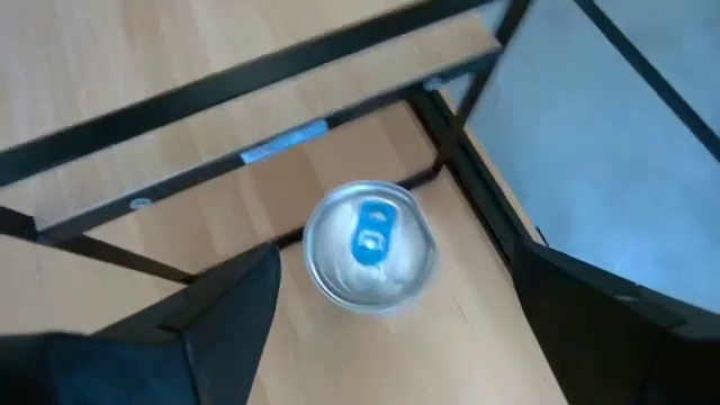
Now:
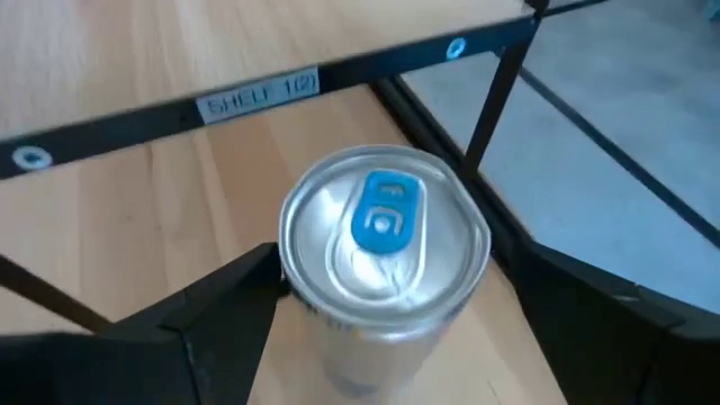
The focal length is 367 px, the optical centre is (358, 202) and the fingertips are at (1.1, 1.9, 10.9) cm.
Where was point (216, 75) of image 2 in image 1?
[252, 133]
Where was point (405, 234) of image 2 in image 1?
[386, 248]
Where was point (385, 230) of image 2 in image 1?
[372, 247]
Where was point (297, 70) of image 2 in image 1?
[309, 122]
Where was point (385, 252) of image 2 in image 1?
[372, 263]
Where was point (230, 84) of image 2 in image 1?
[261, 141]
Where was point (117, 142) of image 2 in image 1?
[190, 183]
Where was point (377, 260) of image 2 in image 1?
[367, 268]
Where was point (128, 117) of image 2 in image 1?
[197, 171]
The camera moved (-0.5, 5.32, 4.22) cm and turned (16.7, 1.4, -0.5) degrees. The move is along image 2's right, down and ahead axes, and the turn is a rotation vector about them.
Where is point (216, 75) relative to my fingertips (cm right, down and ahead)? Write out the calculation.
Same point in image 1: (252, 133)
Lens distortion: small
Without the rotation = (252, 133) rotated by (-16.7, -1.4, 0.5) degrees = (244, 240)
Disparity in y = 240 − 75 = 165 px
Pixels from centre = 240 − 202 = 38 px
Depth = (focal length × move down − pixels from centre × move ahead) / disparity = (367 × 5.32 − 38 × 4.22) / 165 = (1952.44 − 160.36) / 165 = 1792.08 / 165 = 10.9 cm
Right of the camera = (x − centre x) × depth / focal length = (216 − 358) × 10.9 / 367 = -4.2 cm
Down from the camera = (y − centre y) × depth / focal length = (75 − 202) × 10.9 / 367 = -3.8 cm
From the fingertips = (right, down, depth) − fingertips = (-4.2, -3.8, 10.9) − (1.1, 1.9, 10.9) = (-5.3, -5.7, 0.0) cm
Between the fingers? no
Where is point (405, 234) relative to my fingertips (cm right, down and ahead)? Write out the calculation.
Same point in image 1: (386, 248)
Lens distortion: small
Without the rotation = (386, 248) rotated by (-16.7, -1.4, 0.5) degrees = (378, 364)
Disparity in y = 364 − 234 = 130 px
Pixels from centre = 364 − 202 = 162 px
Depth = (focal length × move down − pixels from centre × move ahead) / disparity = (367 × 5.32 − 162 × 4.22) / 130 = (1952.44 − 683.64) / 130 = 1268.8 / 130 = 9.8 cm
Right of the camera = (x − centre x) × depth / focal length = (405 − 358) × 9.8 / 367 = 1.3 cm
Down from the camera = (y − centre y) × depth / focal length = (234 − 202) × 9.8 / 367 = 0.9 cm
From the fingertips = (right, down, depth) − fingertips = (1.3, 0.9, 9.8) − (1.1, 1.9, 10.9) = (0.2, -1.0, -1.1) cm
Between the fingers? maybe
